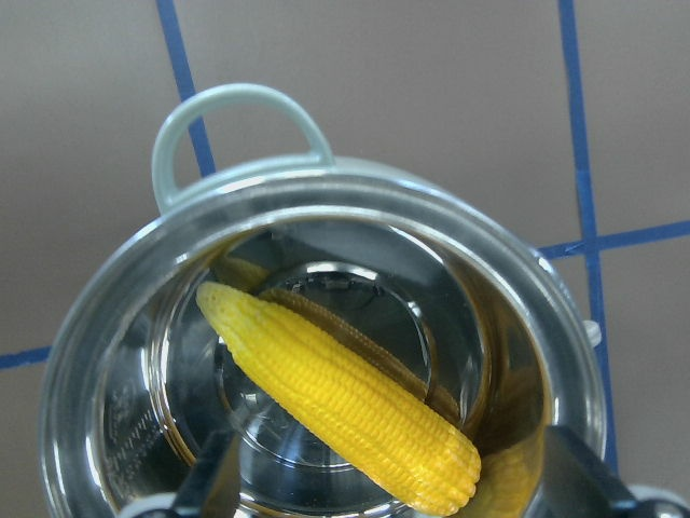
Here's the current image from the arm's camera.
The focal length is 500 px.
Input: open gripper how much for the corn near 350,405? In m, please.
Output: Roughly 0.04m
